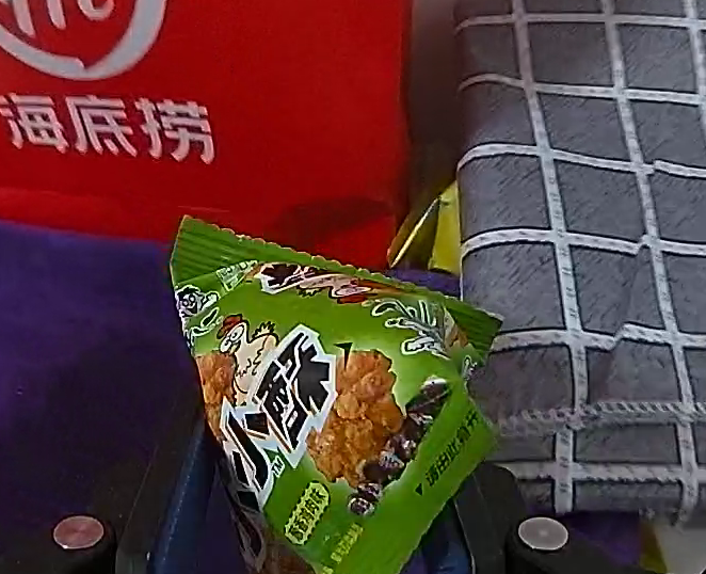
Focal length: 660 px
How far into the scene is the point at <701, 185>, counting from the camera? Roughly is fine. 242 mm
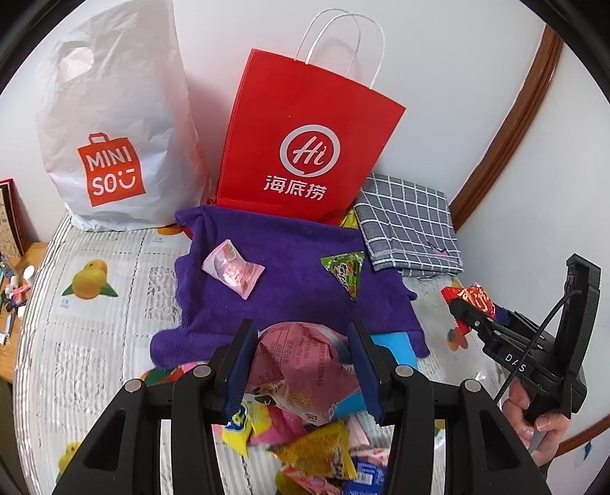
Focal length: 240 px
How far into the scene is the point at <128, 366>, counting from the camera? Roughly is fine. 180 mm
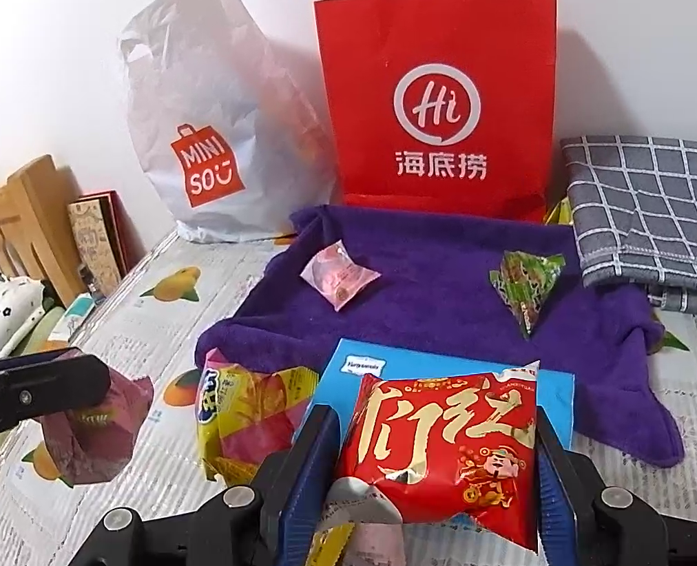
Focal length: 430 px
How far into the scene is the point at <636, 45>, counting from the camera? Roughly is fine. 357 mm
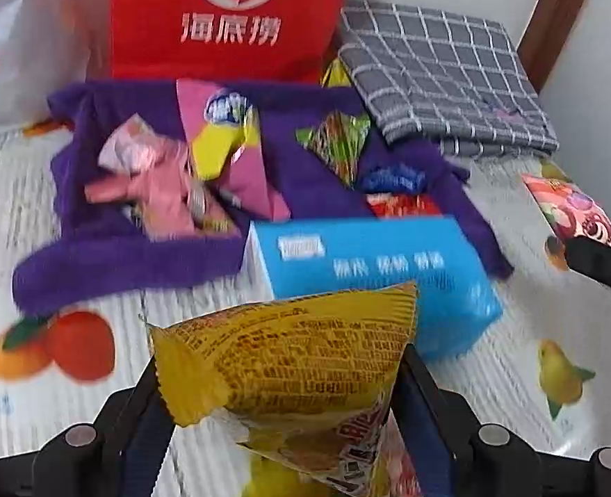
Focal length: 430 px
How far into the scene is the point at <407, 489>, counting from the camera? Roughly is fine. 210 mm
